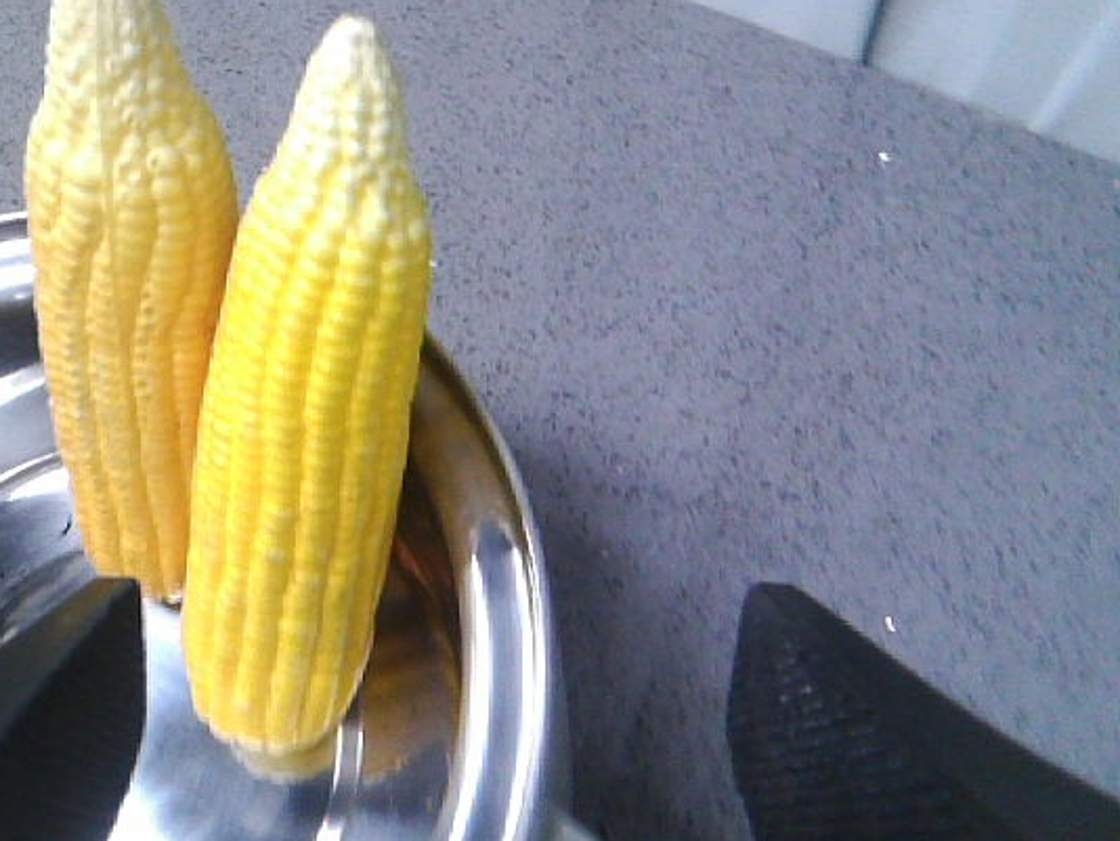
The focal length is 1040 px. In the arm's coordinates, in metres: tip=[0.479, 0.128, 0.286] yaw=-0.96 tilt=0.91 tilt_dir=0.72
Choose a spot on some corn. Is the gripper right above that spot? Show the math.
Corn: at (315, 357)
Going straight down, the gripper lands at: (504, 799)
Offset right in the picture ≈ -0.034 m
Offset up in the picture ≈ 0.077 m
Picture right, in the arm's axes = (cos(yaw), sin(yaw)) = (cos(-0.96), sin(-0.96)) = (0.574, -0.819)
Picture up, in the arm's axes = (-sin(yaw), cos(yaw)) = (0.819, 0.574)
Move = offset right · picture right + offset up · picture up = -0.034 · (0.574, -0.819) + 0.077 · (0.819, 0.574) = (0.044, 0.072) m
New position = tip + move = (0.479, 0.128) + (0.044, 0.072) = (0.523, 0.200) m
Length of the move = √(0.044² + 0.072²) = 0.084 m
Lined up (within 0.02 m)? 0.084 ≥ 0.02, so no
